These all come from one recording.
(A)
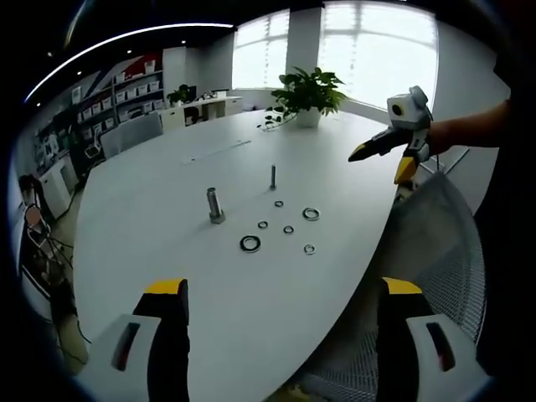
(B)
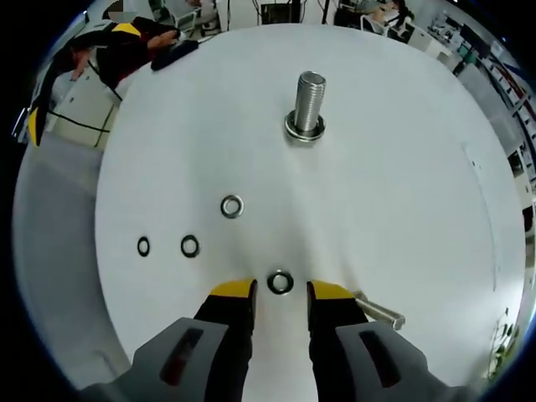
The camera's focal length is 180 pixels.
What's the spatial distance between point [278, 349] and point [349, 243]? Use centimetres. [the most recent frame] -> 10.4 centimeters
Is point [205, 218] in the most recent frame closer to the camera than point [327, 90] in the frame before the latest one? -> yes
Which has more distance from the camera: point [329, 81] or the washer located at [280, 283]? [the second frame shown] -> point [329, 81]
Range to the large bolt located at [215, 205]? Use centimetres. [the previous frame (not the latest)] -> 30.3 centimeters
